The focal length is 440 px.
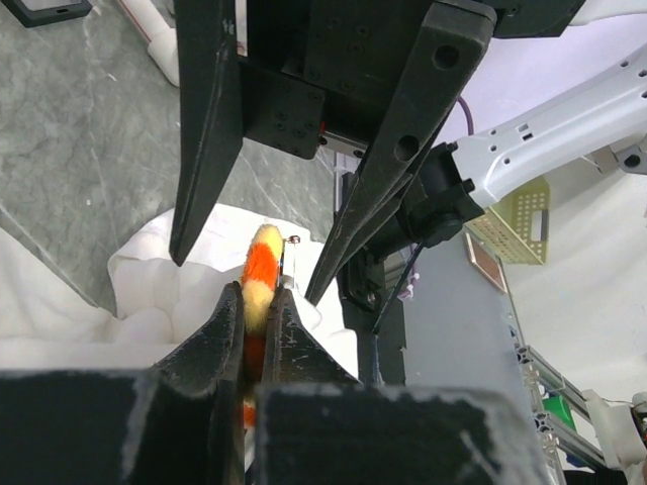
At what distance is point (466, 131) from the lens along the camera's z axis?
0.779 m

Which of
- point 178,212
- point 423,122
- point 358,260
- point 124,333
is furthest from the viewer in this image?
point 358,260

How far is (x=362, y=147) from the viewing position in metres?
0.215

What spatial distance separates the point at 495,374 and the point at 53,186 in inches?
26.49

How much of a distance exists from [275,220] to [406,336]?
227mm

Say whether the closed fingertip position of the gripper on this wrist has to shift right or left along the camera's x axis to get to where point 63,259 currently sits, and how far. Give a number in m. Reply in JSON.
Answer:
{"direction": "left", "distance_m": 0.140}

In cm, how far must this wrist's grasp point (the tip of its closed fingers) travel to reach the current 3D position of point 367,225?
6.8

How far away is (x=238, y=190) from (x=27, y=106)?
0.186 meters

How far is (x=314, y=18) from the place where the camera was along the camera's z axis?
0.156m

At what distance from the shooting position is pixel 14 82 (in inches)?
10.94

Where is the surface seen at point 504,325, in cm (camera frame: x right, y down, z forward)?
(33.8, 15.7, 84.9)

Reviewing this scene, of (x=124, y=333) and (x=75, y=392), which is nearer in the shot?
(x=75, y=392)

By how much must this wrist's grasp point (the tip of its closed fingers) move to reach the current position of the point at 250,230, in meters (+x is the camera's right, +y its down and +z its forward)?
(-0.046, -0.029, 0.236)

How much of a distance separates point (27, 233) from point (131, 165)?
103 millimetres

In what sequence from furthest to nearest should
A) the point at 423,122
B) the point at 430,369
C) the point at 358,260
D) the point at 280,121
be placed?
the point at 430,369
the point at 358,260
the point at 280,121
the point at 423,122

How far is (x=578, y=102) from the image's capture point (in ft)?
1.329

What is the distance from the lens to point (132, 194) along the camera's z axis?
31.6 centimetres

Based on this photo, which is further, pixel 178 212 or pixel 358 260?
pixel 358 260

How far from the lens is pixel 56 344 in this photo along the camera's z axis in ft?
0.712

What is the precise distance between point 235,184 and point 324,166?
0.181 metres

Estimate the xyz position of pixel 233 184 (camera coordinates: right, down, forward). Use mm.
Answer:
(-87, -55, 411)

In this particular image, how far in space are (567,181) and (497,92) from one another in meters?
0.555

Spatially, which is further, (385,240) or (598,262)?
(598,262)

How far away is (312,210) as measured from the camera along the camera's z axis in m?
0.502

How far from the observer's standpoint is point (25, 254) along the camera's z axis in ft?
0.771

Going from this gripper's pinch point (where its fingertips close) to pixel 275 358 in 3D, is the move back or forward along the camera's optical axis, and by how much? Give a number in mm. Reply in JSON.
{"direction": "back", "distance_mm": 63}

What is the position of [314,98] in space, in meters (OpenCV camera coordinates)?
(-0.004, -0.062, 0.189)
